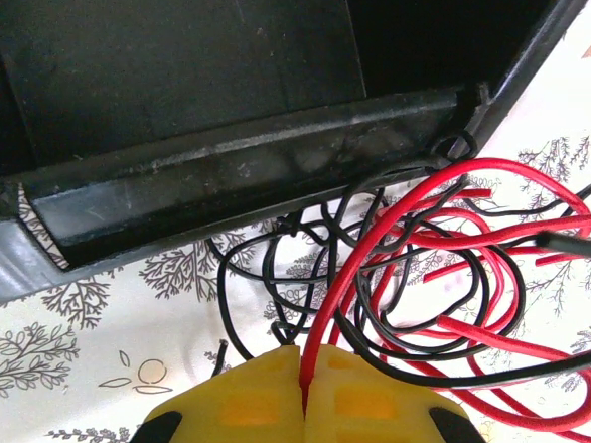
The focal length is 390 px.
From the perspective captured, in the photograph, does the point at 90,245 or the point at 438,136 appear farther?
the point at 438,136

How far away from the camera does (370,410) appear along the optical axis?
0.236ft

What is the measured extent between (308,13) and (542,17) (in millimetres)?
67

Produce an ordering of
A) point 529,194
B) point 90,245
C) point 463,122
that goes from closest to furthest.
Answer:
point 90,245, point 463,122, point 529,194

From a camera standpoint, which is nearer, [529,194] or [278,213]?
[278,213]

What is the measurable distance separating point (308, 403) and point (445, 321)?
2.26 inches

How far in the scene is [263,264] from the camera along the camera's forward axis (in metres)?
0.12

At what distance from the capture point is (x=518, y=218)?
0.16 m

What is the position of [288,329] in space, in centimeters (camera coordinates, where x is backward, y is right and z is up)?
(-12.5, -0.2, -3.5)

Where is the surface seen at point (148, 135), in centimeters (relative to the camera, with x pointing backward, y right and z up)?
(-10.6, -4.0, 2.3)

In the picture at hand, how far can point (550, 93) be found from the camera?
0.359 ft

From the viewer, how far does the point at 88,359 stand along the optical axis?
104 millimetres

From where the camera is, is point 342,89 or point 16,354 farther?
point 342,89

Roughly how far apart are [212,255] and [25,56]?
0.222 feet

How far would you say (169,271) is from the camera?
0.364ft

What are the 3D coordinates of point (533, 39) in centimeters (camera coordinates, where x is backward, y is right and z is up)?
(-7.9, 4.9, 3.7)

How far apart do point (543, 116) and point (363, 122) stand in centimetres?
6.9

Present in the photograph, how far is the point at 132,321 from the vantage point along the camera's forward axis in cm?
10.8

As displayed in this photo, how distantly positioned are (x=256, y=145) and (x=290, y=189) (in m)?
0.02

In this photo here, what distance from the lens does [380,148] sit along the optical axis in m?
0.09

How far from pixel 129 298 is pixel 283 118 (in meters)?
0.07

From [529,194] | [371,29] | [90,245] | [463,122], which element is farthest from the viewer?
[529,194]

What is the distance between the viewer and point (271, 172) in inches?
3.23
